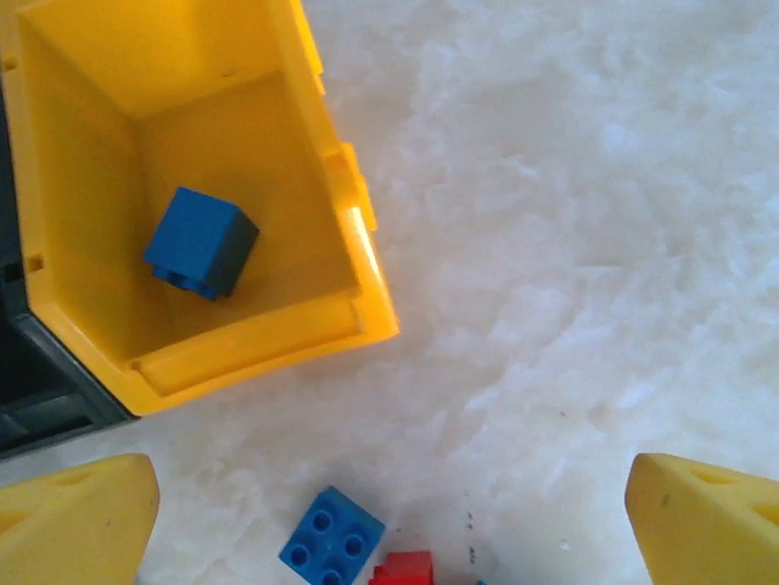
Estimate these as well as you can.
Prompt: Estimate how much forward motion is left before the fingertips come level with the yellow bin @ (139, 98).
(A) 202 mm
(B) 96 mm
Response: A

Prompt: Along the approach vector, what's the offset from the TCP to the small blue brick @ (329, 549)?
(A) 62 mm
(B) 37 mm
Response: A

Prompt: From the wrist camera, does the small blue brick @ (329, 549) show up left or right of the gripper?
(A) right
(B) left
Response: B

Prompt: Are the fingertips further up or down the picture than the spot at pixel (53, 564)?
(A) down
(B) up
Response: B

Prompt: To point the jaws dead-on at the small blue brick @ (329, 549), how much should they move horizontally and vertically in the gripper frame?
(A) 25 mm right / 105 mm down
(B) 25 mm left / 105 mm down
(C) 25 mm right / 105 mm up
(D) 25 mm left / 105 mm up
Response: B

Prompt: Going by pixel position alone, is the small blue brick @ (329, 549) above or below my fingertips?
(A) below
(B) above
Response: A

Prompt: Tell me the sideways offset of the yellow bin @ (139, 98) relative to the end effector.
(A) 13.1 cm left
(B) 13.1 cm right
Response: A

